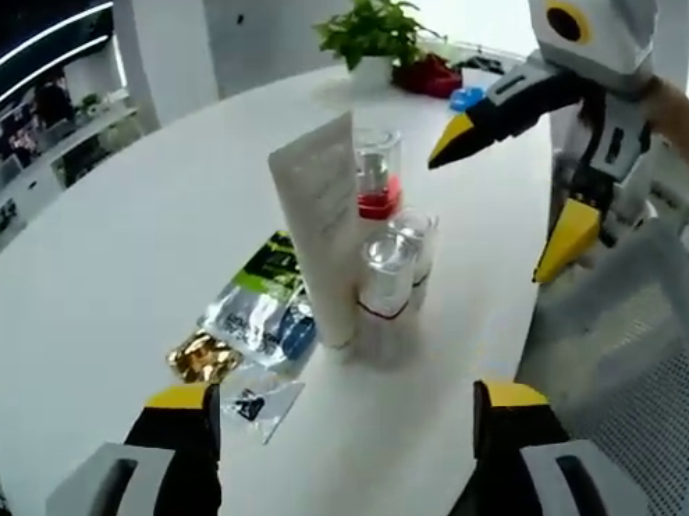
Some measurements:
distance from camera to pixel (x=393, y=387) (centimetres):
22
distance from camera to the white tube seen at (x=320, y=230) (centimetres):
14
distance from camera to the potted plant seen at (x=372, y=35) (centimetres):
69
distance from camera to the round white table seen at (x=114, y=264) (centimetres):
34
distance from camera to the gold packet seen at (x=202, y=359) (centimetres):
24
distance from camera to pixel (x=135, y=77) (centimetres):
169
